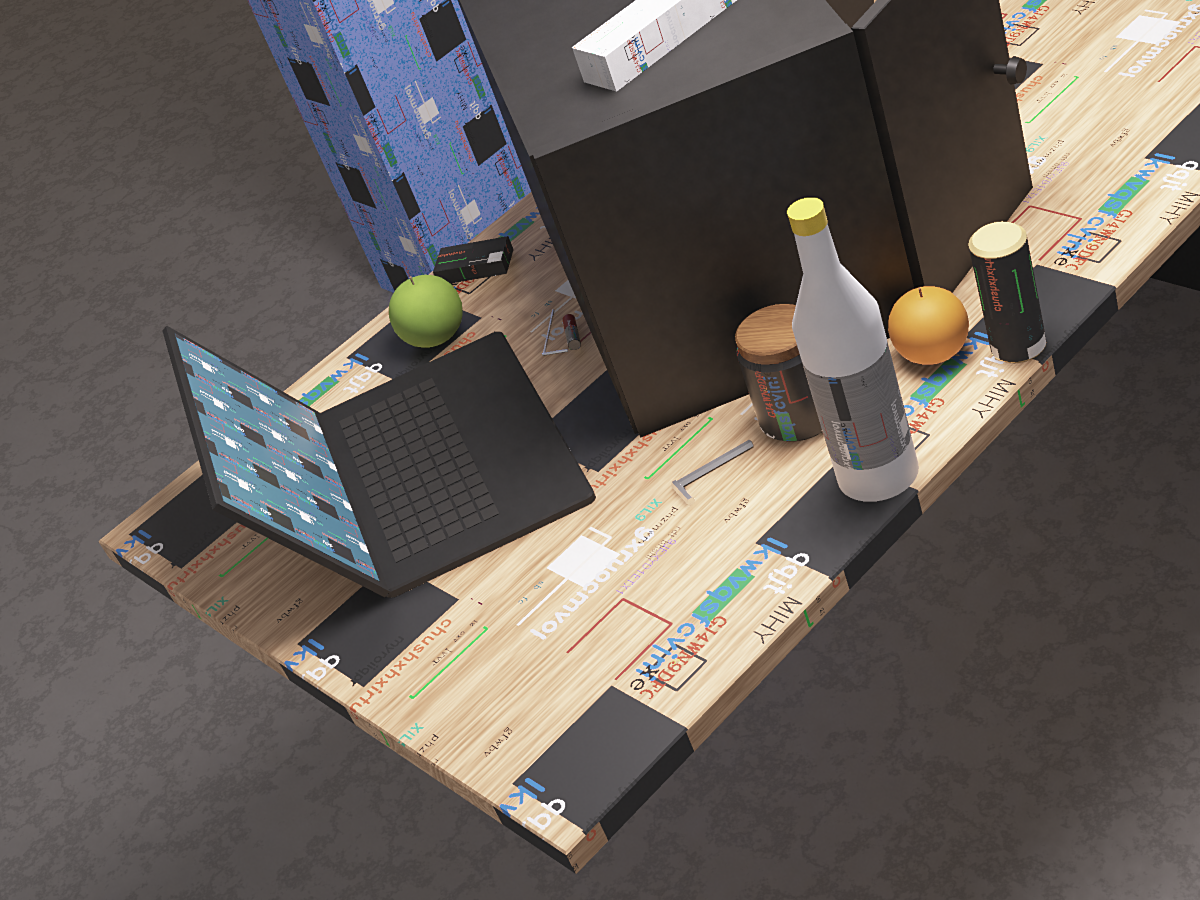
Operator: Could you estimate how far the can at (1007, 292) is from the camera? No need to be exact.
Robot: 1.7 meters
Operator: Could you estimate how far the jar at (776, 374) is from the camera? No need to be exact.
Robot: 1.7 meters
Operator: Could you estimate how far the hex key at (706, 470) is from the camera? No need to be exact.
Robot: 1.8 meters
